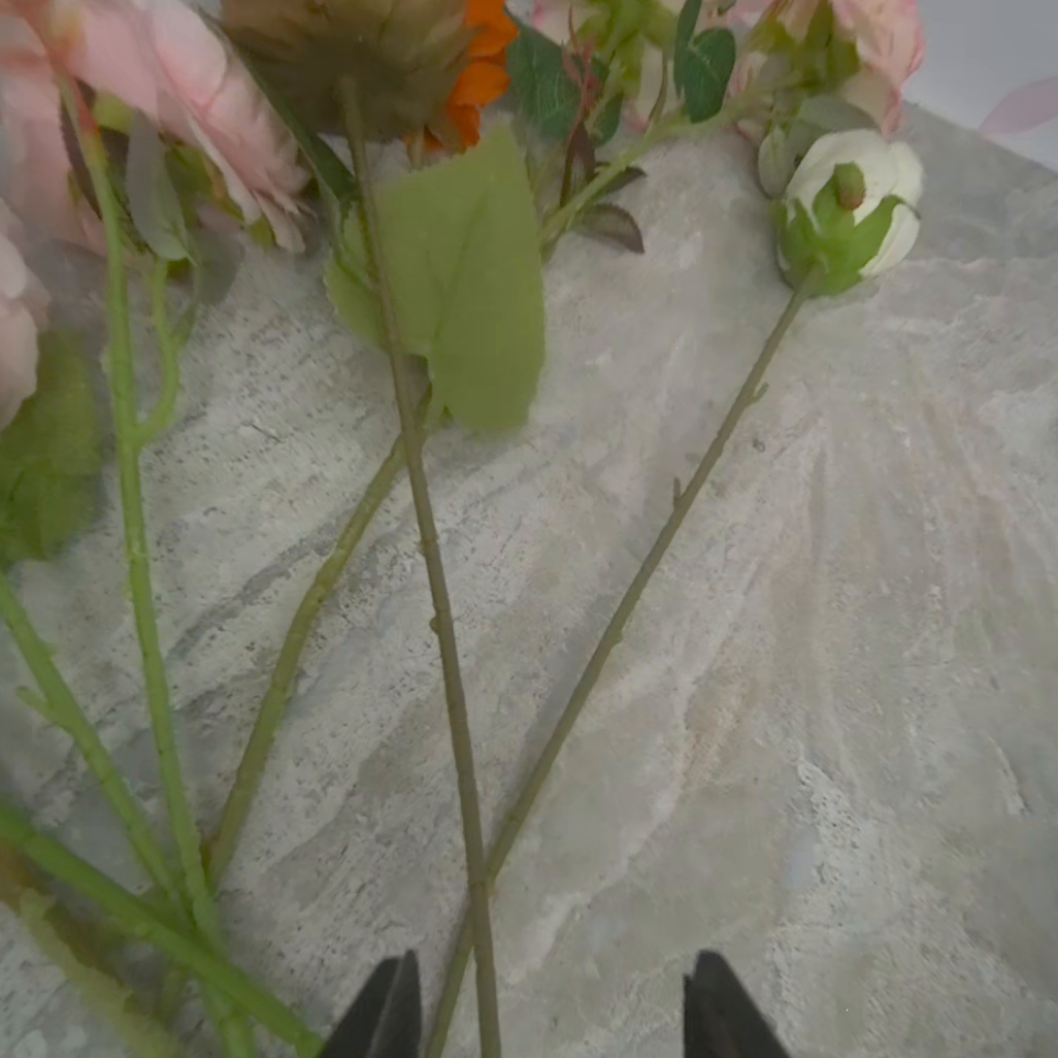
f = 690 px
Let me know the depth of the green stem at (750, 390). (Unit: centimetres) 23.4 cm.
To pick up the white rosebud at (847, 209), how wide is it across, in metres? 0.054 m.
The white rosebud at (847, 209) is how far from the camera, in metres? 0.250 m.
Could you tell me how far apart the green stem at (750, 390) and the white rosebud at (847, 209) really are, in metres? 0.079 m.
